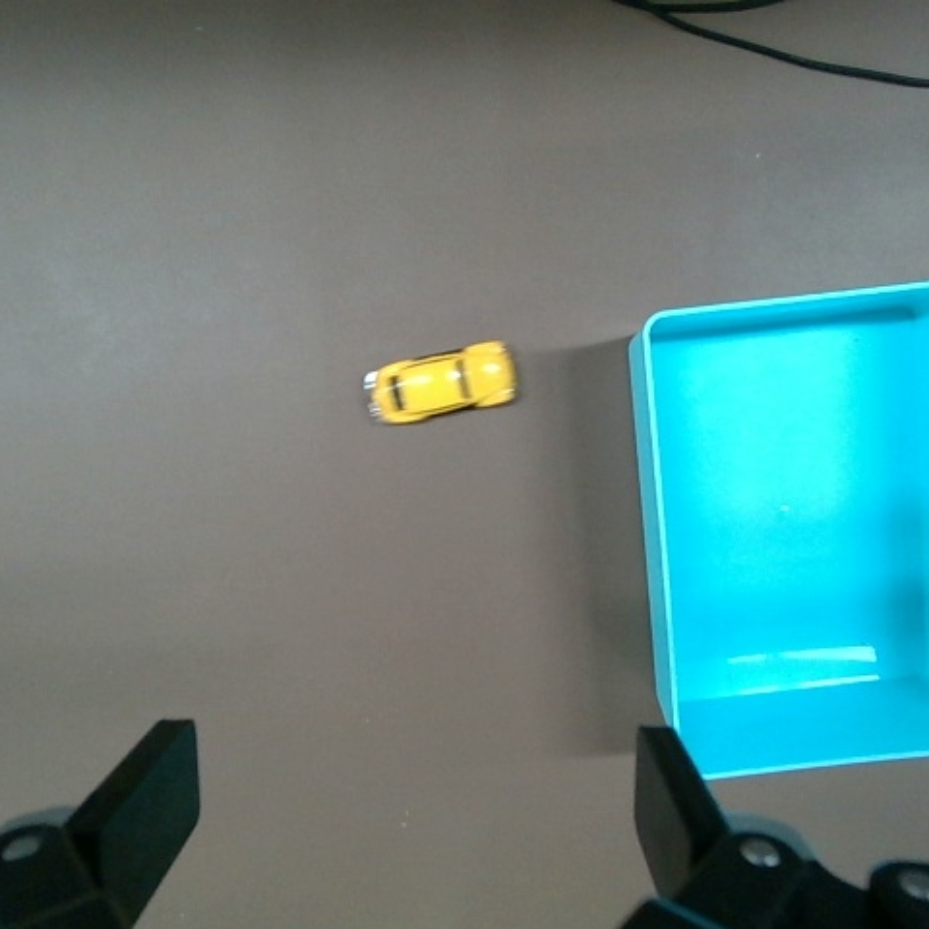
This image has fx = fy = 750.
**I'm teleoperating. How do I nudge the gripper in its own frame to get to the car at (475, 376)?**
1.6 centimetres to the right, then 8.1 centimetres up, then 41.9 centimetres forward

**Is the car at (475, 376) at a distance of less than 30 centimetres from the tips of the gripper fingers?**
No

